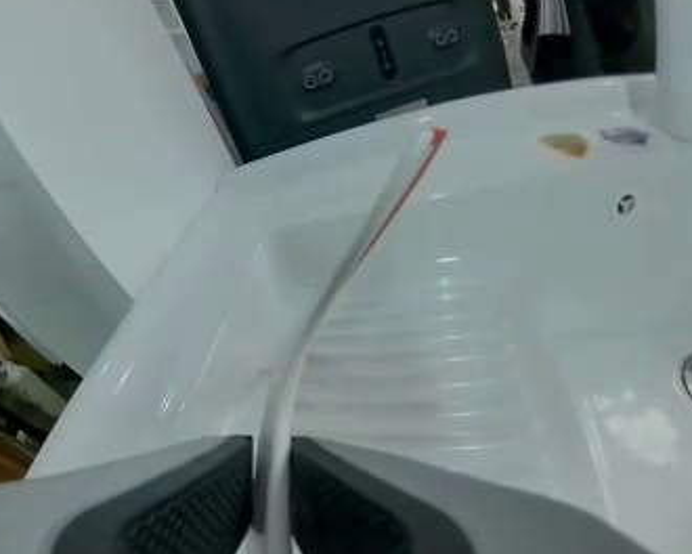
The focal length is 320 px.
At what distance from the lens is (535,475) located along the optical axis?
5.86 inches

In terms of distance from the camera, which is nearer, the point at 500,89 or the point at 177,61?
the point at 177,61

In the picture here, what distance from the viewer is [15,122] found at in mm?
104

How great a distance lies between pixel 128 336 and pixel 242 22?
19.35 inches

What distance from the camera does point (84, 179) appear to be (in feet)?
0.498

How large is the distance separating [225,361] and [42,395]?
108.1 cm

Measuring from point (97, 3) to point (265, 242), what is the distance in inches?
9.96

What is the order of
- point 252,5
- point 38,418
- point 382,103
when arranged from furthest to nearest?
point 38,418 > point 382,103 > point 252,5

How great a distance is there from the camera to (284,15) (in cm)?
39.4

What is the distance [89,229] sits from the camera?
0.502ft

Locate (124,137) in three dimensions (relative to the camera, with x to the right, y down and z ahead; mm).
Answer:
(-162, -108, 188)

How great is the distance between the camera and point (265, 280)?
9.31 inches

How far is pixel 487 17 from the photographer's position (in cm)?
47.2

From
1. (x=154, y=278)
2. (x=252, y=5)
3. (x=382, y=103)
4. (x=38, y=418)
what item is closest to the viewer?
(x=154, y=278)

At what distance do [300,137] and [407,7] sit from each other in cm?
28.0

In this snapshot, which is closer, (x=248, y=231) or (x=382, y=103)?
(x=248, y=231)

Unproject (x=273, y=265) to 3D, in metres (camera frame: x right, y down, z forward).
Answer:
(-0.057, -0.009, 0.247)

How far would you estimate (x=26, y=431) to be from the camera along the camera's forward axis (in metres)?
0.734

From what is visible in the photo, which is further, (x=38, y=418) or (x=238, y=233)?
(x=38, y=418)

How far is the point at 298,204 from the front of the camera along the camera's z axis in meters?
0.257

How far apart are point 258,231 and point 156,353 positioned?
0.126 metres

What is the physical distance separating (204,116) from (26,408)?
1.306 meters

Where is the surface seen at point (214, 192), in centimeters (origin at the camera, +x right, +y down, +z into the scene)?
(-13.4, -9.0, 30.3)
